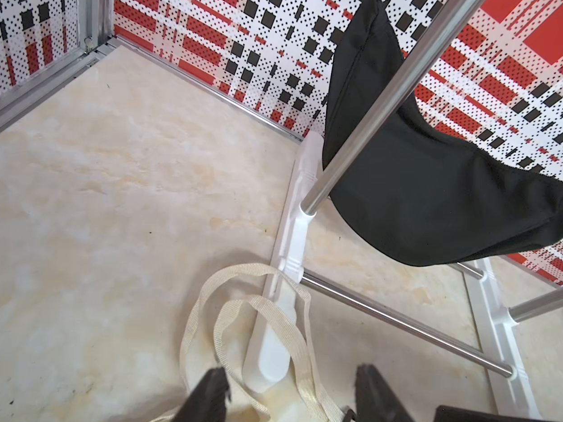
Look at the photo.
How far ahead, along the approach direction, is the black bag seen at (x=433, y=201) from the gripper fingers?
A) 9.8 in
B) 19.3 in
Answer: A)
Does the black bag appear on the left or right relative to the tool tip?
A) left
B) right
Answer: B)
